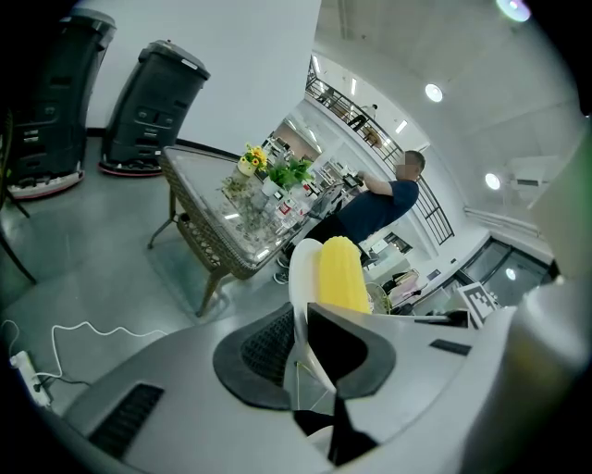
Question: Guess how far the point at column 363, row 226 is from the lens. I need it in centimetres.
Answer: About 99.7 centimetres.

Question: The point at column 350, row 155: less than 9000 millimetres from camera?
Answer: Yep.

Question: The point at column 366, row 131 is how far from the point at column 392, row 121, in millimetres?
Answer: About 1076 millimetres.

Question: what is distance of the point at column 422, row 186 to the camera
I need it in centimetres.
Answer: About 370.6 centimetres.

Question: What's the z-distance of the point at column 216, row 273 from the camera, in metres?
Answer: About 0.564 metres.

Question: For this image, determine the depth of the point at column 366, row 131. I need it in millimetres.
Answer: About 3886 millimetres.

